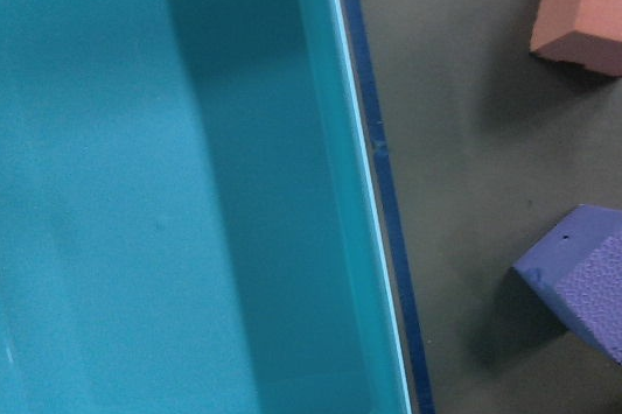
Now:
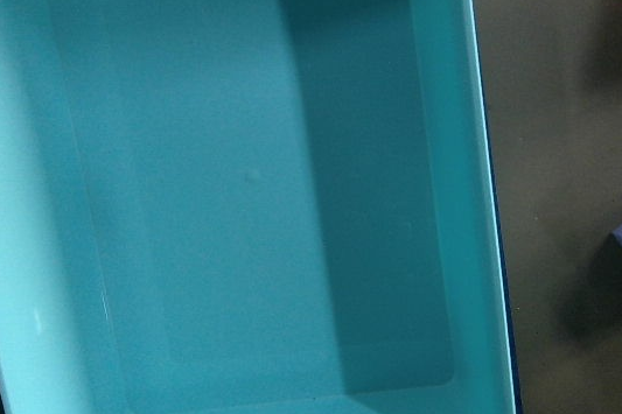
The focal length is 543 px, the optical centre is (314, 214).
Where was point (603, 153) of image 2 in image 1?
[500, 190]
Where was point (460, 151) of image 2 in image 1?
[353, 198]
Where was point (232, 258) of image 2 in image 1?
[146, 304]
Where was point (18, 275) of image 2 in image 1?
out of view
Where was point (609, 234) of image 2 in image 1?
[510, 268]
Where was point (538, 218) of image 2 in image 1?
[443, 254]
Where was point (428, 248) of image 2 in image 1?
[340, 287]
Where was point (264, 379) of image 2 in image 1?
out of view
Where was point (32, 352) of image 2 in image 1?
out of view
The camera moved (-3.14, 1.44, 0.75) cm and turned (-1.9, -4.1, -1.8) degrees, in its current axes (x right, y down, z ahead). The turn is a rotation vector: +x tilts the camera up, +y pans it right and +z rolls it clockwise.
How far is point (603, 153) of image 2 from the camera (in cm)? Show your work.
In image 1: (500, 190)
Lens distortion: small
With the camera's turn undone = (500, 190) rotated by (1.9, 4.1, 1.8) degrees = (546, 178)
Parallax in x = 546 − 603 = -57 px
Pixels from centre = 546 − 314 = 232 px
Depth = (focal length × move right − pixels from centre × move ahead) ÷ parallax = (543 × (-3.14) − 232 × 0.75) ÷ (-57) = (-1705.02 − 174) ÷ (-57) = -1879.02 ÷ (-57) = 33.0 cm
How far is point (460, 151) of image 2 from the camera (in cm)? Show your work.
In image 1: (353, 198)
Lens distortion: small
With the camera's turn undone = (353, 198) rotated by (1.9, 4.1, 1.8) degrees = (393, 182)
Parallax in x = 393 − 460 = -67 px
Pixels from centre = 393 − 314 = 79 px
Depth = (focal length × move right − pixels from centre × move ahead) ÷ parallax = (543 × (-3.14) − 79 × 0.75) ÷ (-67) = (-1705.02 − 59.25) ÷ (-67) = -1764.27 ÷ (-67) = 26.3 cm
